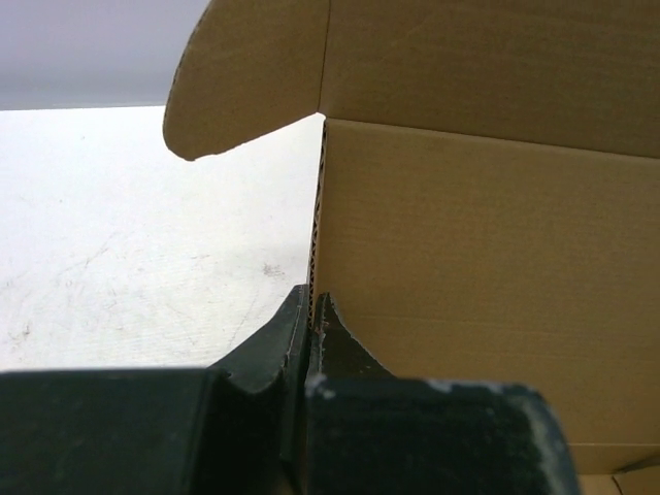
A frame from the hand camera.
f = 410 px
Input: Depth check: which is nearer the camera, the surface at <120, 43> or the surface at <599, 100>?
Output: The surface at <599, 100> is closest.
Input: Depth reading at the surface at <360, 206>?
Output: I'd say 155 mm.
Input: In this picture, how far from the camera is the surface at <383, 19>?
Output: Roughly 112 mm.
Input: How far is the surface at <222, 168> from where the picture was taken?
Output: Maybe 438 mm.
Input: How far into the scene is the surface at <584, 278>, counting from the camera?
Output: 184 mm from the camera.
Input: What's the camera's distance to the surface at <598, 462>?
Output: I'd estimate 288 mm.
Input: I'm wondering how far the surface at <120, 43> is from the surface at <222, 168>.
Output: Best guess: 188 mm.
